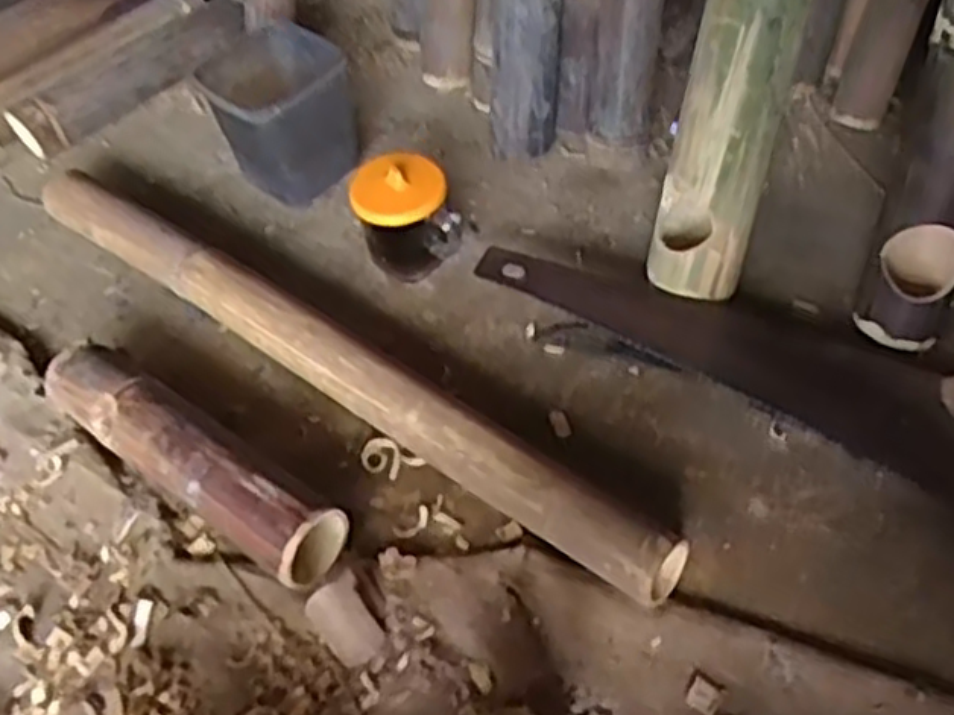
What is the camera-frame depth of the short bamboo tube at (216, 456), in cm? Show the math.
Edge pixels: (57, 356), (335, 565)
Actual size across the view: about 24.7 cm
Size in pixels = sqrt((335 - 57)^2 + (565 - 356)^2) = 348 px
Focal length: about 970 px
Depth = focal length * actual size / size in pixels = 970 * 24.7 / 348 = 68.8 cm
